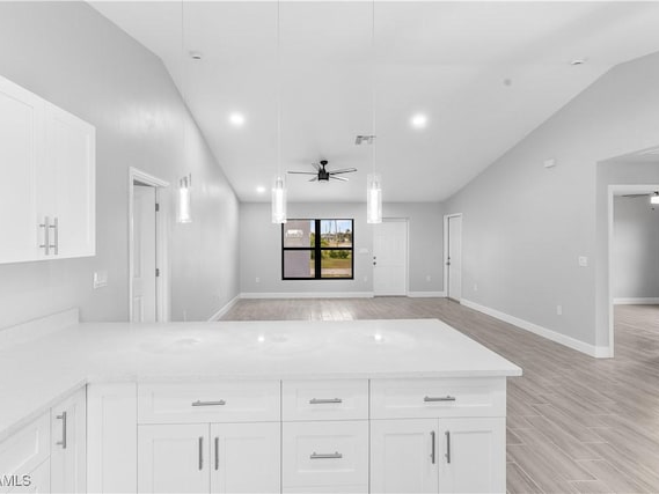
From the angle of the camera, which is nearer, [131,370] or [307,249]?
[131,370]

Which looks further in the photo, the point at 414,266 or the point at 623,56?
the point at 414,266

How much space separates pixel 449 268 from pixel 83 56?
8260 millimetres

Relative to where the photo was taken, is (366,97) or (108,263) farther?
(366,97)

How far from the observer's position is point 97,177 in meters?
2.72

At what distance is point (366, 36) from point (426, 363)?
120 inches

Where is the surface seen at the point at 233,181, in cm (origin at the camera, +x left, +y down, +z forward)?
(189, -130, 764)

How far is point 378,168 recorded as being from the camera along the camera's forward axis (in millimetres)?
7265

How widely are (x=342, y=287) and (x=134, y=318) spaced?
611cm

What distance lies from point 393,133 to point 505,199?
2.27 meters

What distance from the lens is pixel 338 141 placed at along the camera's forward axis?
19.9ft

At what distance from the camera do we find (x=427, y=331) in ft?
7.70

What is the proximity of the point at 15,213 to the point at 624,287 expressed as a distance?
10.2 m

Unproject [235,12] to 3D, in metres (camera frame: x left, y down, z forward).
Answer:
(0.75, -1.89, 3.12)

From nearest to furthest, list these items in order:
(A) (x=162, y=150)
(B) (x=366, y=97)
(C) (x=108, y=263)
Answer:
(C) (x=108, y=263) → (A) (x=162, y=150) → (B) (x=366, y=97)

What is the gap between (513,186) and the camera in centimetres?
630

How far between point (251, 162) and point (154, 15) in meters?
3.74

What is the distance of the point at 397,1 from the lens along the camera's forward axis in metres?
3.06

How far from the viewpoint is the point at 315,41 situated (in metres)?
3.61

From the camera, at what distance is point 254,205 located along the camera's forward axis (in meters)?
9.26

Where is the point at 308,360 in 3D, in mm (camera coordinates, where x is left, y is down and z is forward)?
(94, 510, 1752)

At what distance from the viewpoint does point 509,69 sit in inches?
173

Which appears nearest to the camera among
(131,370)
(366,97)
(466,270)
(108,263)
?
(131,370)
